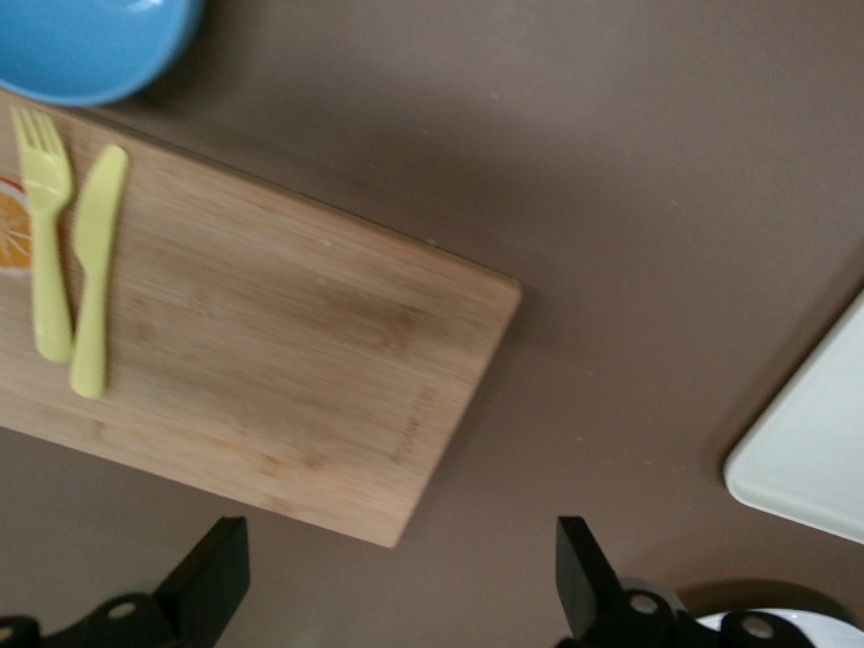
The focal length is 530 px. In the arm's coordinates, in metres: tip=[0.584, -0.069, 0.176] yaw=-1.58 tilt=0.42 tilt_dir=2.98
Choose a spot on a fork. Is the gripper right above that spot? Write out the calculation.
Fork: at (46, 231)
Going straight down, the gripper lands at: (436, 297)
Error right in the picture: about -0.222 m
Error up in the picture: about 0.044 m
Picture right, in the arm's axes = (cos(yaw), sin(yaw)) = (cos(-1.58), sin(-1.58)) = (-0.009, -1.000)
Picture up, in the arm's axes = (-sin(yaw), cos(yaw)) = (1.000, -0.009)
Move = error right * picture right + error up * picture up = -0.222 * (-0.009, -1.000) + 0.044 * (1.000, -0.009) = (0.046, 0.222) m
Goal = tip + move = (0.584, -0.069) + (0.046, 0.222) = (0.630, 0.153) m
Length of the move = sqrt(0.046^2 + 0.222^2) = 0.227 m
Lined up (within 0.02 m)? 0.227 >= 0.02, so no
